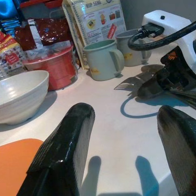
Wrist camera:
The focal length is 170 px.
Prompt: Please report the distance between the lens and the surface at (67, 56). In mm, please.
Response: 407 mm

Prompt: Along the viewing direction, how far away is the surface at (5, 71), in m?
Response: 0.443 m

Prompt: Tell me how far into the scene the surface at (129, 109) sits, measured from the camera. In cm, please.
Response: 27.1 cm

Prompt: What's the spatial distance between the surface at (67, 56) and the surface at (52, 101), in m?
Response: 0.113 m

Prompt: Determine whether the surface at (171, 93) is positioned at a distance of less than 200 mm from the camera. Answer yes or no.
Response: No

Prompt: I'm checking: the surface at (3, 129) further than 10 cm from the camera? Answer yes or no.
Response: Yes

